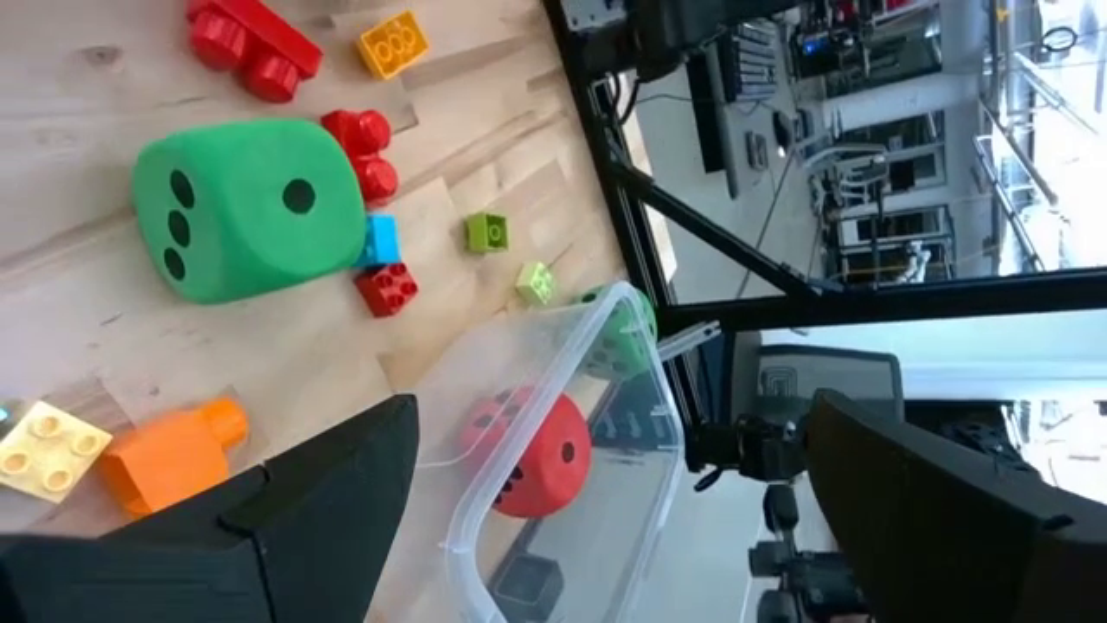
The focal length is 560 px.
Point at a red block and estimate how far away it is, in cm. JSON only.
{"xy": [386, 284], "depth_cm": 38.4}
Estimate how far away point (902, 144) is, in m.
5.233
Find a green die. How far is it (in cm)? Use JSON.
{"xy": [244, 187], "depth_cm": 24.7}
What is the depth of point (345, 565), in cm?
7.8
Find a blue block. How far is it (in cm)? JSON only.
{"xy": [383, 232], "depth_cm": 37.2}
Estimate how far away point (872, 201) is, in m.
5.398
